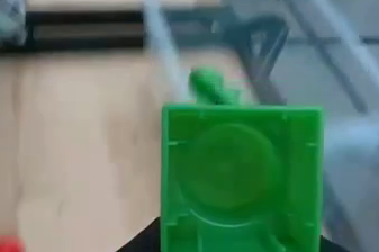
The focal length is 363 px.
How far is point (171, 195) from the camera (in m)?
0.076
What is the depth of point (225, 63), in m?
0.513
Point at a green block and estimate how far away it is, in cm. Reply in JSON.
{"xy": [242, 218], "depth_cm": 7.8}
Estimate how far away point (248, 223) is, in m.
0.077
